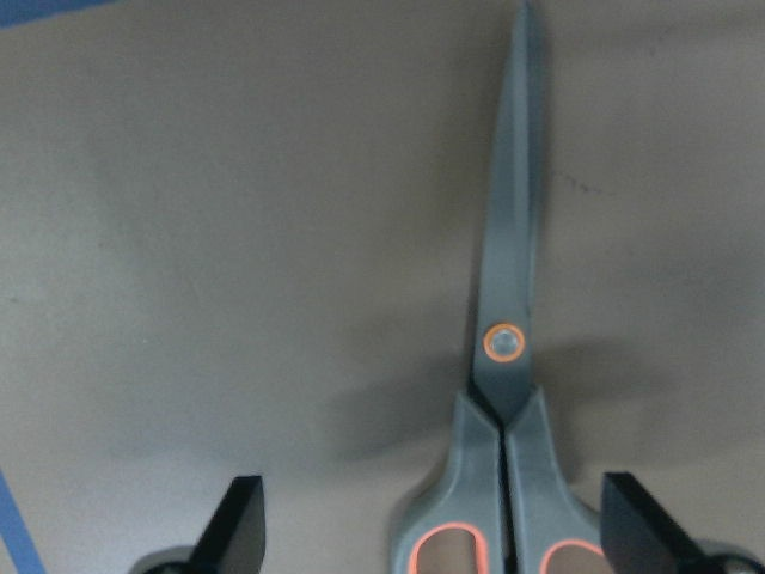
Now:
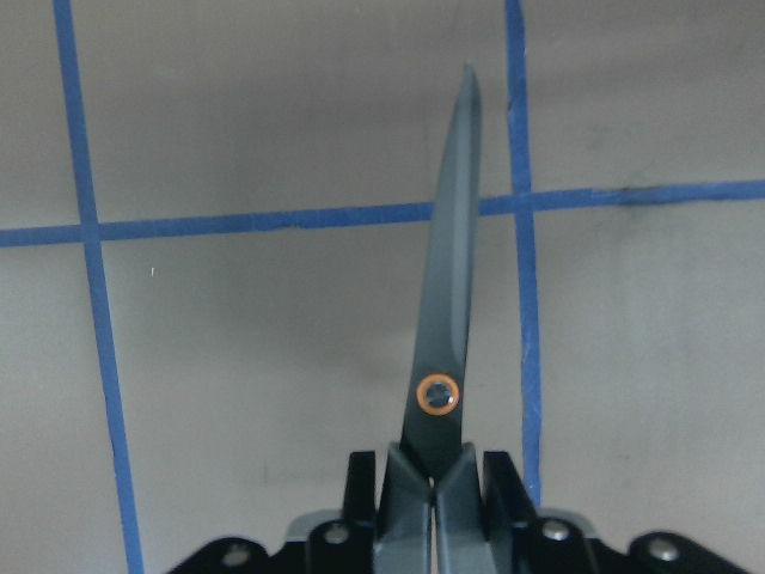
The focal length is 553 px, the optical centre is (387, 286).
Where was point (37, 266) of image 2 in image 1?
out of view
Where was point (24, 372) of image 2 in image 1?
out of view
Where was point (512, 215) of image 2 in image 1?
out of view
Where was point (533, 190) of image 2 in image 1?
out of view
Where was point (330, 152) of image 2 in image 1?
out of view
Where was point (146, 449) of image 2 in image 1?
[41, 473]
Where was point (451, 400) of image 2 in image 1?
moved
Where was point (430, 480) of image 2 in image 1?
moved
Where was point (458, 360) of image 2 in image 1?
moved
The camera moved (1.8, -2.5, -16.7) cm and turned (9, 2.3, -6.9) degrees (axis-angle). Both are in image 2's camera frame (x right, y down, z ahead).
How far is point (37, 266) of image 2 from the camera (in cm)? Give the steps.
Same point in image 1: out of view, so can't triangulate
Estimated depth ≈ 31.5 cm
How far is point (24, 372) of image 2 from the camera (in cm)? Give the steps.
Same point in image 1: out of view, so can't triangulate
Estimated depth ≈ 32.3 cm
